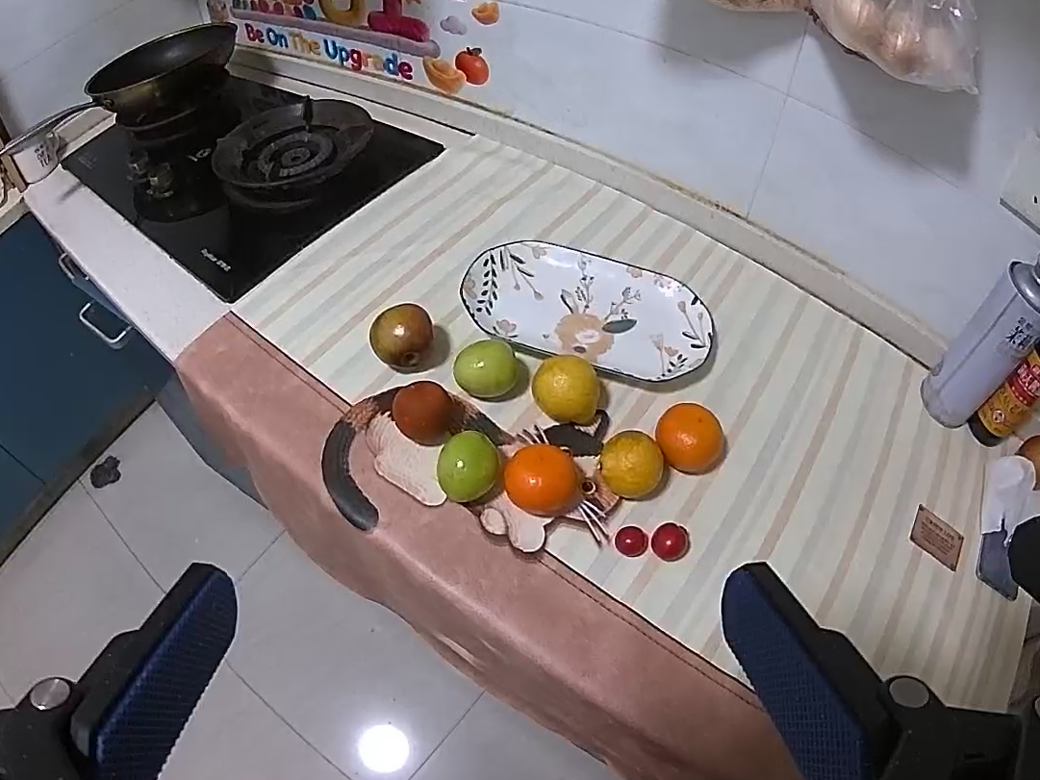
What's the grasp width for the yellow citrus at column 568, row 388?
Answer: 6.8 cm
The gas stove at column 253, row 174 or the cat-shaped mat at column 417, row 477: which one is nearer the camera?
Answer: The cat-shaped mat
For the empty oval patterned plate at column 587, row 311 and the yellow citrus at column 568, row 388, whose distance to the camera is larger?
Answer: The empty oval patterned plate
